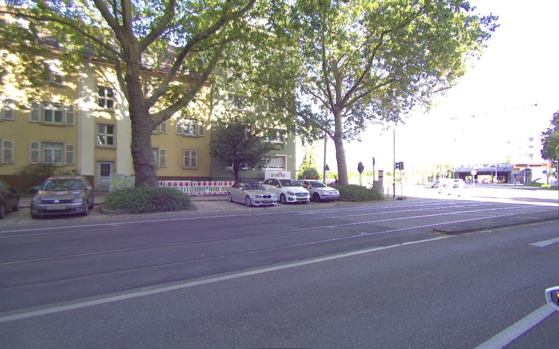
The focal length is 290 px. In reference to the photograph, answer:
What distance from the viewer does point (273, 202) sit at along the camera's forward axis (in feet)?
54.6

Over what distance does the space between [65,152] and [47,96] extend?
13.5 ft

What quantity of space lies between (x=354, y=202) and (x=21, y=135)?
23743 mm

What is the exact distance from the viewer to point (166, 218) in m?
9.68

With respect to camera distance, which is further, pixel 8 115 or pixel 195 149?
pixel 195 149

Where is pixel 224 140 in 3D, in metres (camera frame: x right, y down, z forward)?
(-4.94, -3.02, 24.75)

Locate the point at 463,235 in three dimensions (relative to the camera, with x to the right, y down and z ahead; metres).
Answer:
(4.65, 1.44, 7.33)

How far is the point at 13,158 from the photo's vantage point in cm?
2029

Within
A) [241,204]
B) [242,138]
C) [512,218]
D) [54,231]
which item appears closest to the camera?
[54,231]

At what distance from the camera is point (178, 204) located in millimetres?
13486

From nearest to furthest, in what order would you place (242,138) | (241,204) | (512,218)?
(512,218) < (241,204) < (242,138)

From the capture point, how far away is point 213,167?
27.8m

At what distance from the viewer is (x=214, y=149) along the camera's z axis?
26.0 meters

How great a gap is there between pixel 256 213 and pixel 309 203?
6.41m

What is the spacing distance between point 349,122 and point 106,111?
20730 millimetres

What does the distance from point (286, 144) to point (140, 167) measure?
785 inches

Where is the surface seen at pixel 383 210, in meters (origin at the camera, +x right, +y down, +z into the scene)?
(4.41, 1.42, 12.39)

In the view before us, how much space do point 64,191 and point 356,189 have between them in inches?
669

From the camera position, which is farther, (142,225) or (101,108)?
(101,108)

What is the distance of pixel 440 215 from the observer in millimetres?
10961

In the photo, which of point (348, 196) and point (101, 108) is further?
point (101, 108)

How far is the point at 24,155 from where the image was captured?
67.6 feet

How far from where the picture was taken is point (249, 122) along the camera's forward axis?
97.9ft
